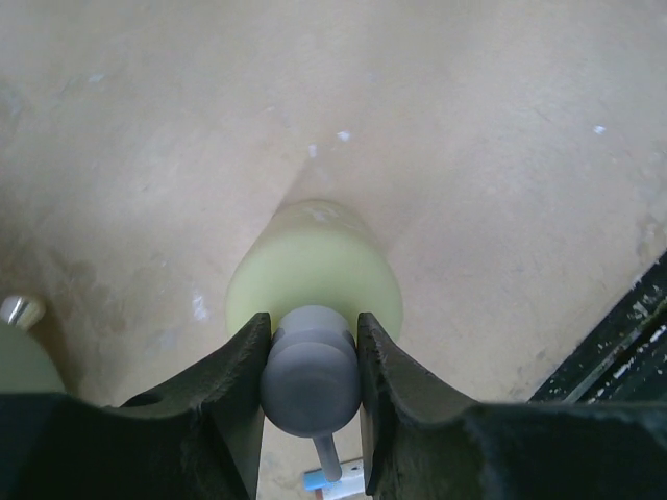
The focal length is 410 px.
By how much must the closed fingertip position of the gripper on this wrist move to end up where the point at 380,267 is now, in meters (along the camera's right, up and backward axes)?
(0.025, 0.019, -0.019)

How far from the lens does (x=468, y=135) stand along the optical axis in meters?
0.260

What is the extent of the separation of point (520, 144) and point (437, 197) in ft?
0.206

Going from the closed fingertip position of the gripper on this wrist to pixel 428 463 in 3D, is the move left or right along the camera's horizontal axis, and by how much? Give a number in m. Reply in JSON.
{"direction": "right", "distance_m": 0.020}

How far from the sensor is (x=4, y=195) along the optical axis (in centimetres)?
26.6

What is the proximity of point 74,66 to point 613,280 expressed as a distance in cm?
38.6

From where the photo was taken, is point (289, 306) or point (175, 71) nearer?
point (289, 306)

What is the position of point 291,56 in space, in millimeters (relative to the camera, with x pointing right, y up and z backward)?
(-29, 120, -246)

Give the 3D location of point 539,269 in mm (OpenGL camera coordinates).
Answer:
(142, -11, -285)

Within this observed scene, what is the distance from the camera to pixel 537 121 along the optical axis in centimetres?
25.8

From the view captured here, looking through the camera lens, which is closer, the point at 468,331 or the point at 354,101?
the point at 354,101

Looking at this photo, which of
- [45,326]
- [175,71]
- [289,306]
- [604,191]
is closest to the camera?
[289,306]

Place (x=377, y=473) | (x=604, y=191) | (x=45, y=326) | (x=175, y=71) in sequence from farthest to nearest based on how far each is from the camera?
(x=45, y=326), (x=604, y=191), (x=175, y=71), (x=377, y=473)

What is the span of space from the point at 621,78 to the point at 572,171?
0.061m

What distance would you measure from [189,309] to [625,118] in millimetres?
320

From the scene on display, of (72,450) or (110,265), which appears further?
(110,265)

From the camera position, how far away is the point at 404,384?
0.269 feet

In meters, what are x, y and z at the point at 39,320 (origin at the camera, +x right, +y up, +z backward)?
(-0.217, -0.048, -0.290)

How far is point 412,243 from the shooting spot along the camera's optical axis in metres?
0.279

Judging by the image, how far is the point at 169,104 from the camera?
252 mm

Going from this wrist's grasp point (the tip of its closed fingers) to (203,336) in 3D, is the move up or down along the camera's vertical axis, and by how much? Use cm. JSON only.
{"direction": "down", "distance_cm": 3.6}

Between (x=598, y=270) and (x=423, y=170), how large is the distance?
147 mm

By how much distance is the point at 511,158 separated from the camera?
264 mm

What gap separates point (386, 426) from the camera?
2.90 inches

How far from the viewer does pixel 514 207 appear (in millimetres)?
273

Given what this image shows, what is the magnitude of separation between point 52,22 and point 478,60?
257 mm

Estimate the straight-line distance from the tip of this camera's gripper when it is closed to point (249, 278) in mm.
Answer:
33
